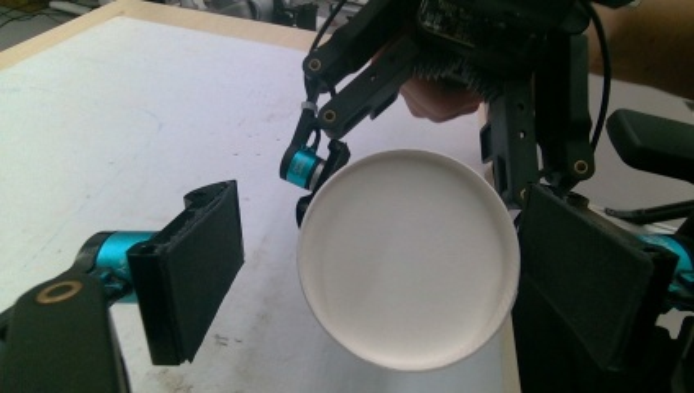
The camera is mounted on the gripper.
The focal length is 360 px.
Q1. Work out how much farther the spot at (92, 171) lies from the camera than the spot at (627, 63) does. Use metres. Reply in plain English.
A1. I'd say 0.05 m.

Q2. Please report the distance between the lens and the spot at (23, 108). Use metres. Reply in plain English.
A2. Roughly 0.33 m from the viewpoint.

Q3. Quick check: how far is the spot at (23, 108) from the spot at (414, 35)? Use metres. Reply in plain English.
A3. 0.38 m or so.

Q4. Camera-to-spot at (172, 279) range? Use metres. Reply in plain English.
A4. That's 0.07 m.

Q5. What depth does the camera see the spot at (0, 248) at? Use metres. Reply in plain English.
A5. Depth: 0.23 m.

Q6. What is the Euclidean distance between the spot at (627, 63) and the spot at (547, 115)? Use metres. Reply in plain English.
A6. Looks like 0.15 m.

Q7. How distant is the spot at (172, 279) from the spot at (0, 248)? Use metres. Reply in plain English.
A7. I get 0.25 m.

